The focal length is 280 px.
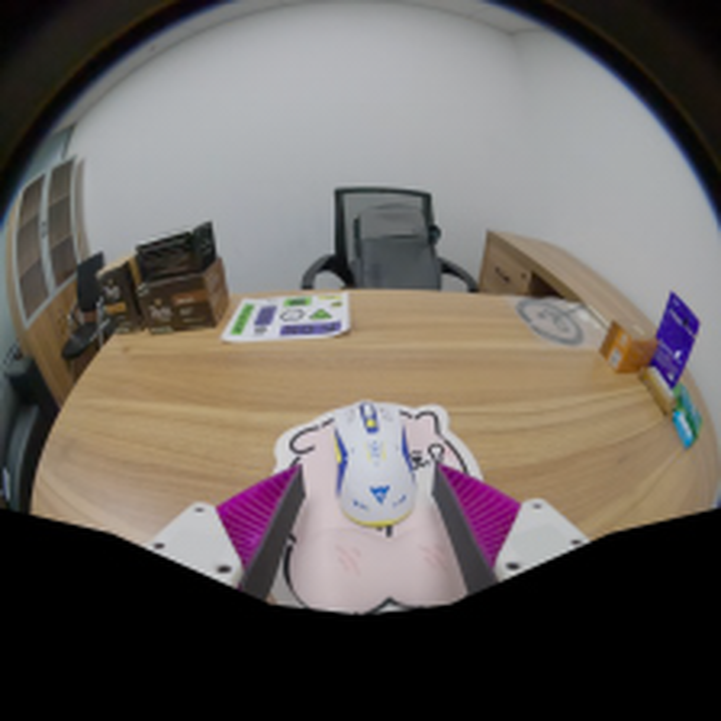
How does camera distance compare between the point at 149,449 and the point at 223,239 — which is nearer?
the point at 149,449

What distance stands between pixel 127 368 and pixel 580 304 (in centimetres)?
101.6

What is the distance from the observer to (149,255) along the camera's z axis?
0.338 meters

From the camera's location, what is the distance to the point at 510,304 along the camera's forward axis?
0.521 metres

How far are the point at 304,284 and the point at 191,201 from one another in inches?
44.76

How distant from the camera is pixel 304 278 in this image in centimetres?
92.9

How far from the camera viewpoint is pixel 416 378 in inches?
13.46

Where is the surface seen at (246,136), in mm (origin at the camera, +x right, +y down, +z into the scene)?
(-631, -1224, 1065)

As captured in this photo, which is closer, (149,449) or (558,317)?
(149,449)

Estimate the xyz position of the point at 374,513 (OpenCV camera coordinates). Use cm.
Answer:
(1.1, 11.6, 19.1)

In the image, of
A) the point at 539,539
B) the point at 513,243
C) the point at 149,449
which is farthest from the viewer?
the point at 513,243

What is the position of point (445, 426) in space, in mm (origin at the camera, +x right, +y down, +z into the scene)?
(87, 69, 276)

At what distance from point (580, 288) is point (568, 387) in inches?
23.20

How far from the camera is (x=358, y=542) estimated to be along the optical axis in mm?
179

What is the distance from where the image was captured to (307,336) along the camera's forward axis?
40.6cm

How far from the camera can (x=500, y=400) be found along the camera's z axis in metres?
0.310

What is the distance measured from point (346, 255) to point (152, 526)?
1140 mm

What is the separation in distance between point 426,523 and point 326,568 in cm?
8.6

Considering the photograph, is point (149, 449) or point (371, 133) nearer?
point (149, 449)

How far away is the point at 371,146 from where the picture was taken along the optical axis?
45.76 inches

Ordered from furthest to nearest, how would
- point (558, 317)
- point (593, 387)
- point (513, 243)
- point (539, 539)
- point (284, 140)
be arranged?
1. point (284, 140)
2. point (513, 243)
3. point (558, 317)
4. point (593, 387)
5. point (539, 539)

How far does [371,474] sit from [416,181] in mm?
1539

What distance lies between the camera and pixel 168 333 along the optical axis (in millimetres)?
415
